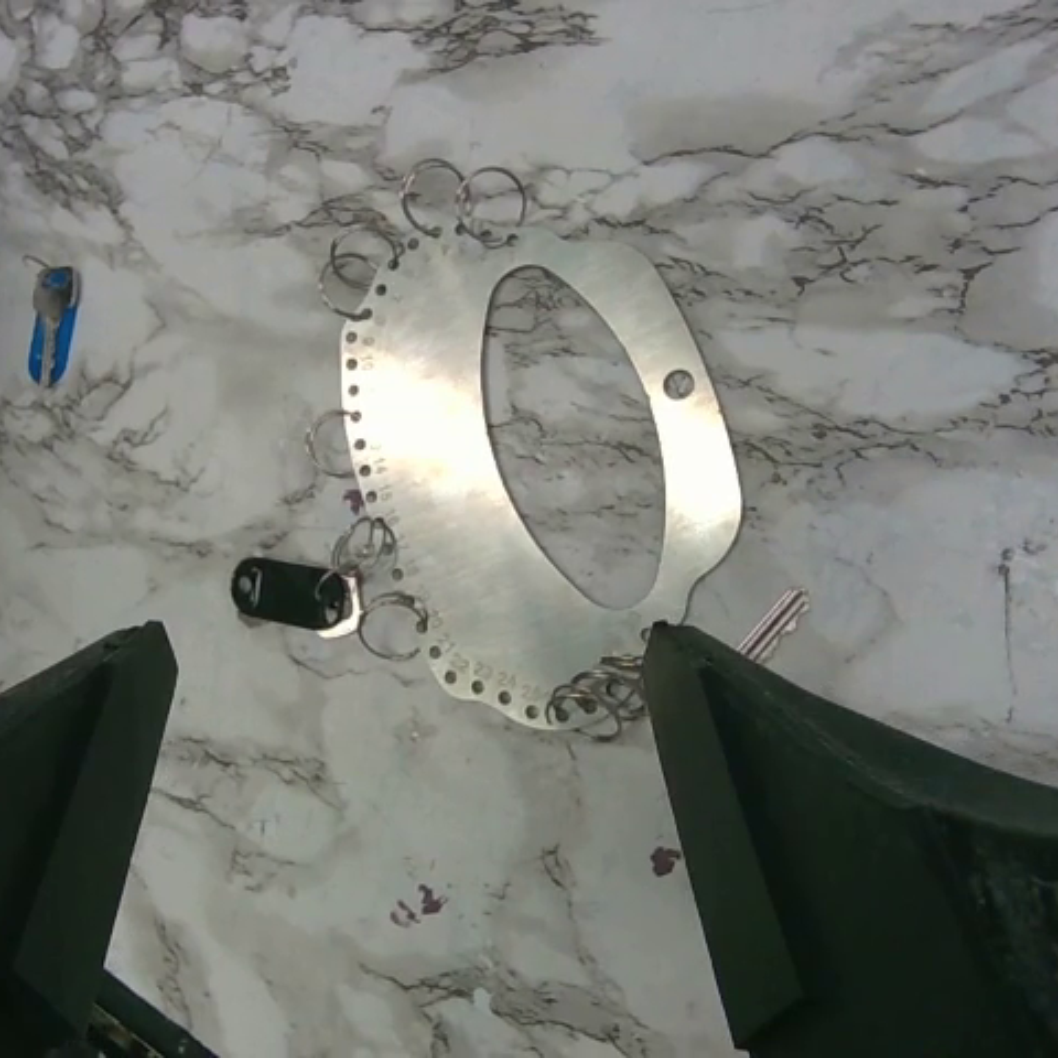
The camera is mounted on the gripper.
**Suppose someone stood far beyond both objects, looking straight back toward the camera. Which would be farther from them, the blue-headed key at pixel [51, 329] or the silver key blade?**
the silver key blade

**If the gripper always grabs whichever remaining object is closest to the camera, would it grab the blue-headed key at pixel [51, 329] later than the silver key blade?**
yes

**Which of the silver key blade or the dark-headed key at pixel [294, 591] would come nearer the other if slid leftward in the camera's view?**
the silver key blade

**Wiping the photo from its right edge toward its left edge, which gets reached sooner, the silver key blade or the blue-headed key at pixel [51, 329]?**
the silver key blade

**If this photo were flipped upside down, would the silver key blade appear above the blue-headed key at pixel [51, 329]?**
yes

**Is the blue-headed key at pixel [51, 329] most distant from the right or left edge of the photo?**
right

